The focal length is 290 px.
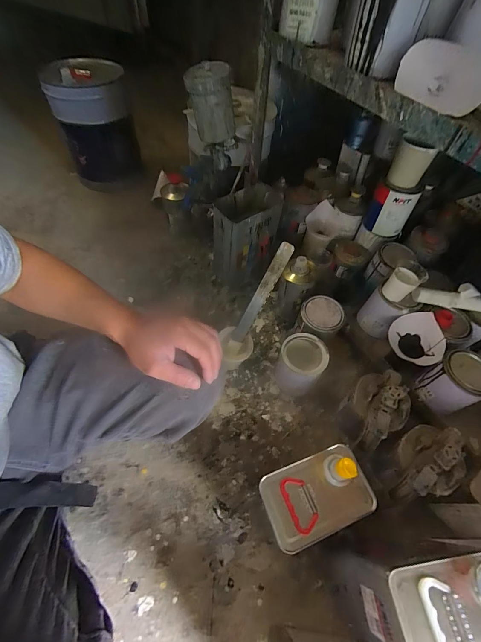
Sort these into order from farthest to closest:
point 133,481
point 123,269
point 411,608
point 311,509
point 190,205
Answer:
1. point 123,269
2. point 190,205
3. point 133,481
4. point 311,509
5. point 411,608

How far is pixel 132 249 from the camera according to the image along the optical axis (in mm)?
961

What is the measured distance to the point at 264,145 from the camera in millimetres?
868

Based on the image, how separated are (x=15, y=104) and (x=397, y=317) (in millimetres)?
1903

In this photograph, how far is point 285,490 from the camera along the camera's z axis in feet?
1.586

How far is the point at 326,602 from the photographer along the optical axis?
521 millimetres

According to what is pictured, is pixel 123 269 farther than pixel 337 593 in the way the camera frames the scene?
Yes

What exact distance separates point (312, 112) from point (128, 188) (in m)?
0.754

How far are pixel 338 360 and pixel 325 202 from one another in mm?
469

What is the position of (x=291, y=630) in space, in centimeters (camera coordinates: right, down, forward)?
(8.7, 53.2, 50.5)

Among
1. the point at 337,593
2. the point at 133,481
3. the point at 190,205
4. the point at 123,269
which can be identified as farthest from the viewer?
the point at 123,269

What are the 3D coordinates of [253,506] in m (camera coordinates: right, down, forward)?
(0.027, 0.383, 0.609)

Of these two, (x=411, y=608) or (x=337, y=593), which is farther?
(x=337, y=593)

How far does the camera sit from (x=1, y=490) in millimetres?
360

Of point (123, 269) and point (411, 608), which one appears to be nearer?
point (411, 608)

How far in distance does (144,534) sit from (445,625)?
0.488 meters

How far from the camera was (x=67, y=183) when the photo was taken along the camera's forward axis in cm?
115.6

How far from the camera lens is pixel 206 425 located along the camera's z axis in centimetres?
69.0

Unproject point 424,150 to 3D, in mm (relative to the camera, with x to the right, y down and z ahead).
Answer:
(413, -381, 659)

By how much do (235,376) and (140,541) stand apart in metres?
0.386

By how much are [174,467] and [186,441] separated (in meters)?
0.057

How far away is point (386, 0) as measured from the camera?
433mm

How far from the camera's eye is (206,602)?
0.525 metres
